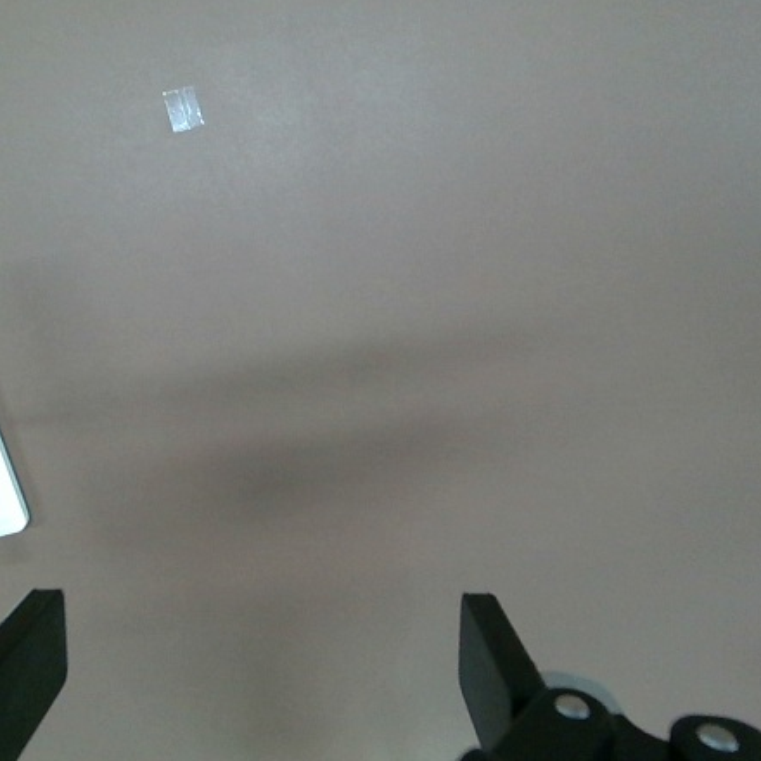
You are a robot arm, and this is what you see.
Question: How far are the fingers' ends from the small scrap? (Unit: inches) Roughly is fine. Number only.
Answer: 17

